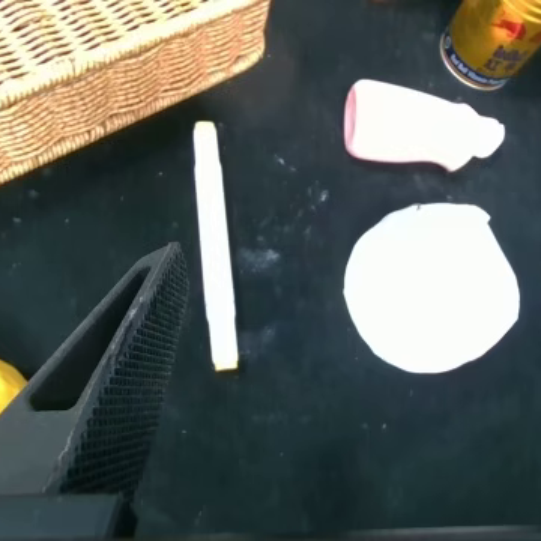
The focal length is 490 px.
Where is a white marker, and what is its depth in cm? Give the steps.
Pixel: (209, 190)
Endpoints: (203, 122), (225, 369)
Apparent size = √((225 − 203)² + (369 − 122)²) = 248 px
Physical size ≈ 15.1 cm
Distance from the camera = focal length × physical size ÷ apparent size = 490 × 15.1 ÷ 248 = 29.8 cm
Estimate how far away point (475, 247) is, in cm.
30.6
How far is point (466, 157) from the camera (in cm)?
34.3
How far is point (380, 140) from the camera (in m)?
0.318
